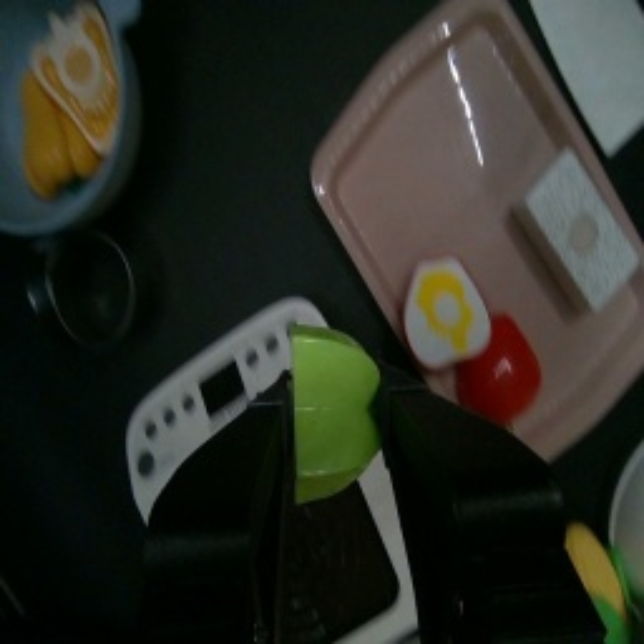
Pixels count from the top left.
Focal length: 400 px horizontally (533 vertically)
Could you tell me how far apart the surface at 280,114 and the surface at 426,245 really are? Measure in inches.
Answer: 4.8 in.
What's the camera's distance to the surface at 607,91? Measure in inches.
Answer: 10.1 in.
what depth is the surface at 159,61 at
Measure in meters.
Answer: 0.270 m.
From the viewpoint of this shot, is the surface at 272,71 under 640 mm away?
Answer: Yep.
